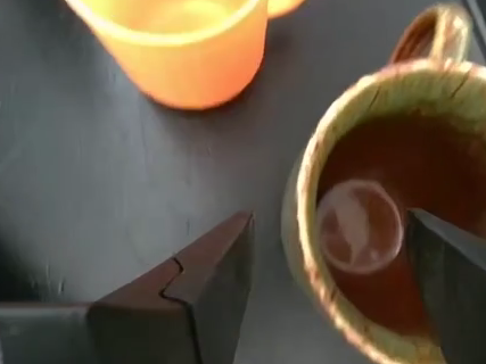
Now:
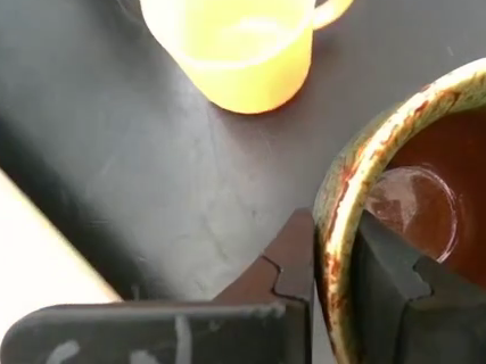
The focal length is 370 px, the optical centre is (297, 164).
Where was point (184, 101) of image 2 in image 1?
[112, 88]
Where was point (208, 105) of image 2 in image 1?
[141, 95]
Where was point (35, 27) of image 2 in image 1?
out of view
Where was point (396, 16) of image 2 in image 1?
[359, 14]
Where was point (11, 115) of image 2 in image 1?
out of view
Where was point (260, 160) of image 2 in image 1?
[198, 162]
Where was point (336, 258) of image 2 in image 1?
moved
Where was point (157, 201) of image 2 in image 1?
[68, 206]
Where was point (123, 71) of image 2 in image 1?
[36, 46]
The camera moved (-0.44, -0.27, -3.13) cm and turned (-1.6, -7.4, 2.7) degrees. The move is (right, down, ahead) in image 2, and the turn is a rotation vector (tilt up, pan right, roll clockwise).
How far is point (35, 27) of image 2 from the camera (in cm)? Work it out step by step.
Same point in image 1: out of view, so can't triangulate
Depth ≈ 28.1 cm
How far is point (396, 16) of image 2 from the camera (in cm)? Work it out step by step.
Same point in image 1: (359, 14)
Lens distortion: small
Without the rotation = (359, 14) rotated by (1.6, 7.4, -2.7) degrees = (403, -7)
Shift in y = -7 - 16 = -23 px
Pixels from centre = -7 - 164 = -171 px
Depth = (focal length * move down - pixels from centre * move ahead) / shift = (370 * (-0.27) - (-171) * (-3.13)) / (-23) = (-99.9 - 535.23) / (-23) = -635.13 / (-23) = 27.6 cm
